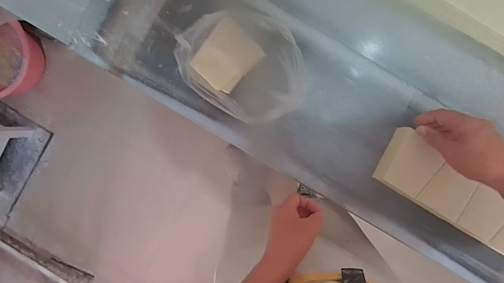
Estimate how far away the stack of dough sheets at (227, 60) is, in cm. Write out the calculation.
Opposite edges: (247, 33), (203, 78)
Physical span ≈ 11.2 cm
Span in pixels = √((247 - 203)² + (78 - 33)²) = 63 px
Focal length ≈ 260 px
Depth = focal length × physical span / span in pixels = 260 × 11.2 / 63 = 46.2 cm
